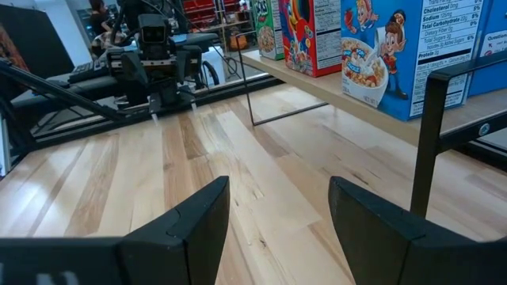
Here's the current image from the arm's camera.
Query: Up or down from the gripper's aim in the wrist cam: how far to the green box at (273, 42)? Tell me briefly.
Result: 6.4 cm up relative to the gripper axis.
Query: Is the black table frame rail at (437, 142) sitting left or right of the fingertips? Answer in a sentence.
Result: For the black table frame rail at (437, 142), it's right.
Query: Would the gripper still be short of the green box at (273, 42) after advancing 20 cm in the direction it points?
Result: Yes
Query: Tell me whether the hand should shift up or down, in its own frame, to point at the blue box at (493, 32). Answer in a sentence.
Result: To aim directly at the blue box at (493, 32), the end effector must shift, in its own frame, up.
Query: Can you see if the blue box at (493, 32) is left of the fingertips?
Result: No
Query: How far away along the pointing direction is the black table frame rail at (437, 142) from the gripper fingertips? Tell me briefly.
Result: About 3.4 cm.
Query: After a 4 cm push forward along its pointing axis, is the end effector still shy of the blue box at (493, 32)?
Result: Yes
